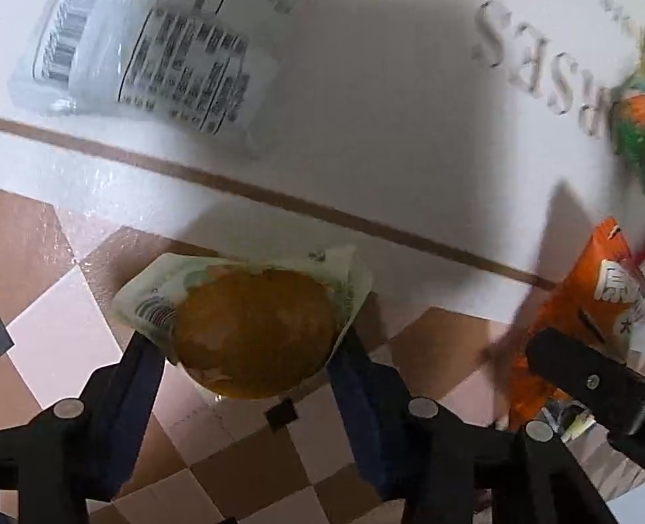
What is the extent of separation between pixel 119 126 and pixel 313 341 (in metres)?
0.076

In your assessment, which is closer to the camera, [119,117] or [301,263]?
[119,117]

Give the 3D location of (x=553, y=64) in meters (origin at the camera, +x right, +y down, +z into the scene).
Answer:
(0.090, -0.068, 0.122)

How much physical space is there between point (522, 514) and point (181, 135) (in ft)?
0.387

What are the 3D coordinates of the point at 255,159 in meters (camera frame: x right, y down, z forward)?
(-0.018, -0.028, 0.108)

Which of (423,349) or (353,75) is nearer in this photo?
(353,75)

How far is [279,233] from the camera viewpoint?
0.116 m

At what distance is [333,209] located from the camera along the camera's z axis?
0.117 metres

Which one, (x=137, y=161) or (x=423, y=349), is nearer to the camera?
(x=137, y=161)

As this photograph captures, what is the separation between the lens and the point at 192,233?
4.32 inches

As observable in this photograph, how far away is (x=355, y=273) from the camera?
0.121 m

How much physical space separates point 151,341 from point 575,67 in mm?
175

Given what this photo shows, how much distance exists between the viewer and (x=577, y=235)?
14.6 centimetres

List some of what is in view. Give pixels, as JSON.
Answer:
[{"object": "clear green-edged wrapper", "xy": [253, 330]}]

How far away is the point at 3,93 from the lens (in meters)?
0.083

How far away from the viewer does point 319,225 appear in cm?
11.8

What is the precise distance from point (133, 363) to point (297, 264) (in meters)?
0.053

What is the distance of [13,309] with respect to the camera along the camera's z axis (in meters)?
0.103
